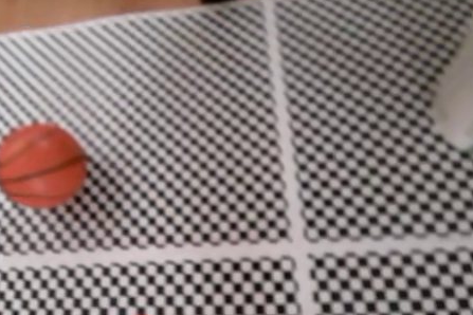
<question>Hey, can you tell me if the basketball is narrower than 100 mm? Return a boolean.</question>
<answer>true</answer>
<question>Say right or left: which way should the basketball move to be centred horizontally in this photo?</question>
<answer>right</answer>
